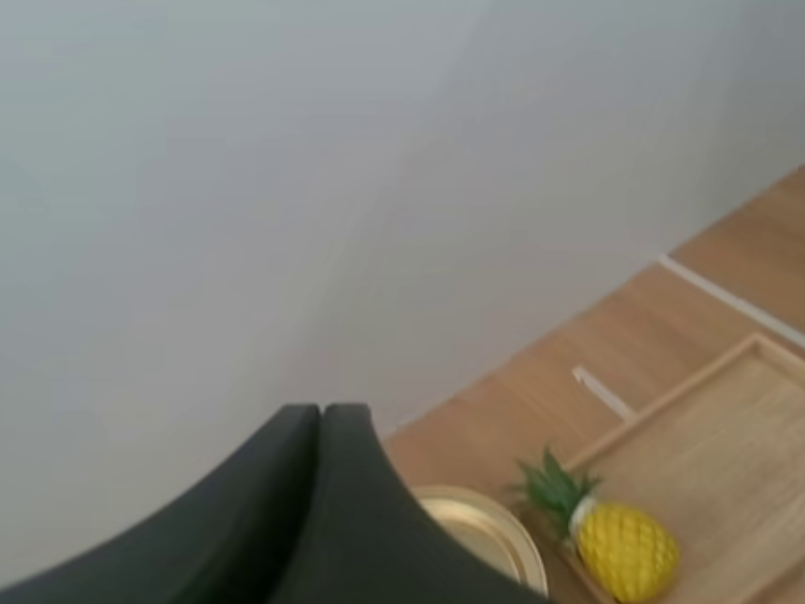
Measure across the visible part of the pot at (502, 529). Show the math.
Real size ~ 10.5 cm
Edge pixels: (434, 486), (546, 576)
Size in pixels = sqrt((546 - 434)**2 + (576 - 486)**2) = 144 px
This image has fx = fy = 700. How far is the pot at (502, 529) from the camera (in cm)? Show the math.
Distance = focal length * real size / size in pixels = 700 * 10.5 / 144 = 51.0 cm
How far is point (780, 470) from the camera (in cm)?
52.4
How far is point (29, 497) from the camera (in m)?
0.515
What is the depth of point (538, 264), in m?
0.657
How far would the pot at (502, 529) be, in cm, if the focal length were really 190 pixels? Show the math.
Distance = focal length * real size / size in pixels = 190 * 10.5 / 144 = 13.9 cm
